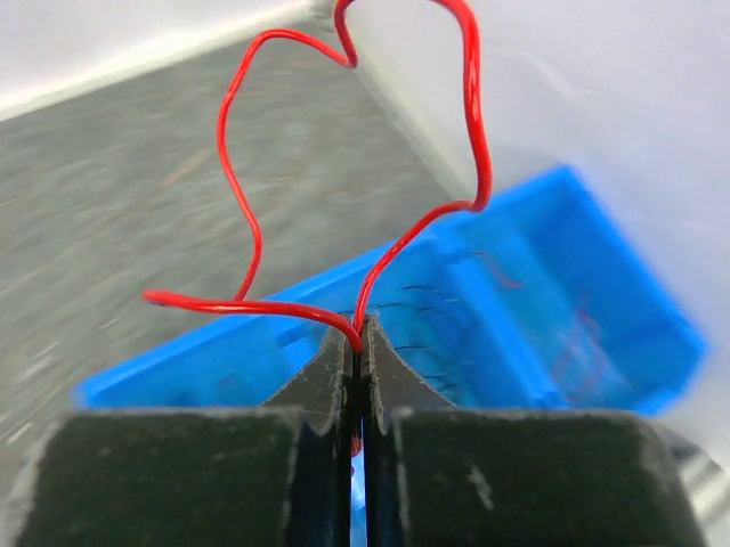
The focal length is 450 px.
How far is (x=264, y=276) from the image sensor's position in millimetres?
472

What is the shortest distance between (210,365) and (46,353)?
18.8 centimetres

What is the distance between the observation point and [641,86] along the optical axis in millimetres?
333

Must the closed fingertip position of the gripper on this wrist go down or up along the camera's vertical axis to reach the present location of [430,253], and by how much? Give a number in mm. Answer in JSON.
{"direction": "up", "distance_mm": 36}

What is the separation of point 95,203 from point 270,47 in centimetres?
30.2

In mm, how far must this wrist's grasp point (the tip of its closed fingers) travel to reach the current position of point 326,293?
217

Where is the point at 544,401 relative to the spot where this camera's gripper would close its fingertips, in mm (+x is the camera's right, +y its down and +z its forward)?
(140, 79, 188)

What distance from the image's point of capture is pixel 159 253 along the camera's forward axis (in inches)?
18.53

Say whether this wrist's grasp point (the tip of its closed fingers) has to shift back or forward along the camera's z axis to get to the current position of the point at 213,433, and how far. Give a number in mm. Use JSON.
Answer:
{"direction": "back", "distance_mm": 116}

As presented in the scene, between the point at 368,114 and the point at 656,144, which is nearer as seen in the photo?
the point at 656,144

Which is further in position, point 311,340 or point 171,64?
point 171,64

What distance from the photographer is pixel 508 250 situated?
19.92 inches

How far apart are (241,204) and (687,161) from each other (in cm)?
41.2

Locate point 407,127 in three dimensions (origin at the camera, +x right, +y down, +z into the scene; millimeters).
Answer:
(57, -187, 564)

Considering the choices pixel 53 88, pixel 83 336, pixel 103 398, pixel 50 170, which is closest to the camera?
pixel 103 398

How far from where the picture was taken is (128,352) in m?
0.43

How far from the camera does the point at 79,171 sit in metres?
0.50

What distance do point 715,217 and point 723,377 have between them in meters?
0.15

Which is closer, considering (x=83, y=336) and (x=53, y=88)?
(x=83, y=336)

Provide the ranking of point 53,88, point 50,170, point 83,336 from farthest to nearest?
point 53,88, point 50,170, point 83,336

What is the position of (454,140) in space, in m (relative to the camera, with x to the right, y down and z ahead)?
(0.115, -0.168, 0.561)

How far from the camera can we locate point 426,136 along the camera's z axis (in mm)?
563

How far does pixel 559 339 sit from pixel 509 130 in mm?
229

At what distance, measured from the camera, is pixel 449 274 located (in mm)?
377

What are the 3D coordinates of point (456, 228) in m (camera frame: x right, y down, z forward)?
(0.081, -0.040, 0.387)

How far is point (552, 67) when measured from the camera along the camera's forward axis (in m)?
0.39

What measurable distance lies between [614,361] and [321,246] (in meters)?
0.33
